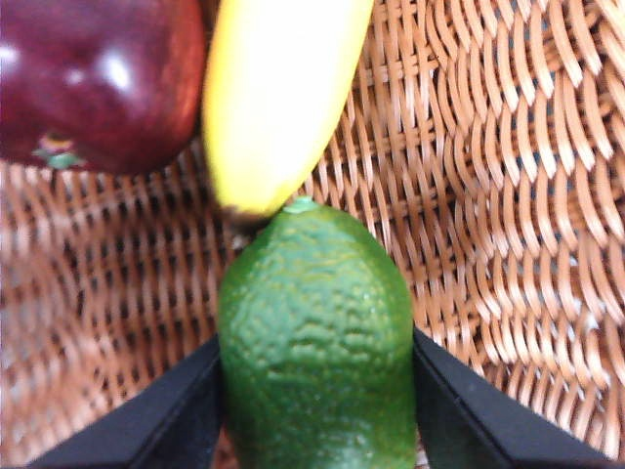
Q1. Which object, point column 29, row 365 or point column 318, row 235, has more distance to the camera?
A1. Point column 29, row 365.

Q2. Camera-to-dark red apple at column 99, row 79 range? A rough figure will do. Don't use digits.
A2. Ninety-five millimetres.

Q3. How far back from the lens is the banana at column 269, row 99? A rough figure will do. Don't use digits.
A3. One hundred twelve millimetres.

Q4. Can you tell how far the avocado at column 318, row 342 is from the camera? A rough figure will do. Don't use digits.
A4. Eighty-seven millimetres.

